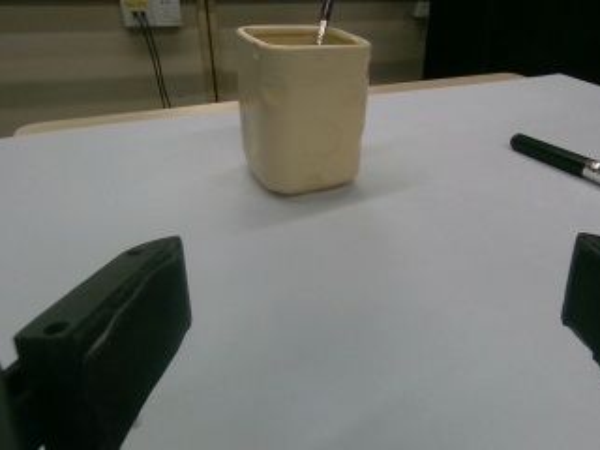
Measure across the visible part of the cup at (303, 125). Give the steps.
Actual size: about 13.3 cm
Edge pixels: (303, 27), (303, 192)
Size in pixels = 192 - 27 = 165 px
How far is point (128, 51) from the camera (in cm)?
128.5
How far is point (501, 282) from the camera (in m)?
0.246
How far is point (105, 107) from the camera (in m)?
1.335
